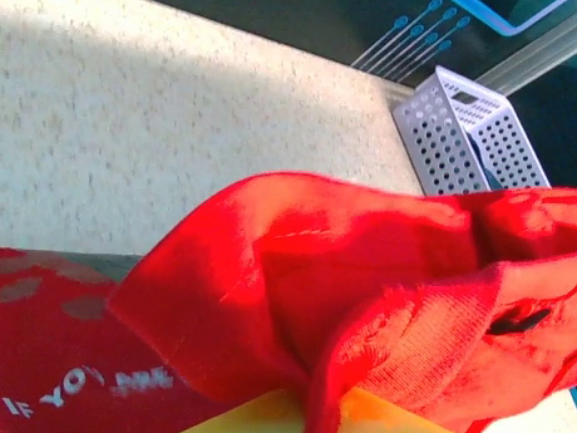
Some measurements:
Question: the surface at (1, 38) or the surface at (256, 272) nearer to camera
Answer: surface at (256, 272)

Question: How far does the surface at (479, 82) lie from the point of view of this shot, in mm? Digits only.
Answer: 780

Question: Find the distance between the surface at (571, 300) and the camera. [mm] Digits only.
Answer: 183

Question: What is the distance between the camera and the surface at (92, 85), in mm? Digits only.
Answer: 355

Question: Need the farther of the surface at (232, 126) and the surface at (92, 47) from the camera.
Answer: surface at (232, 126)

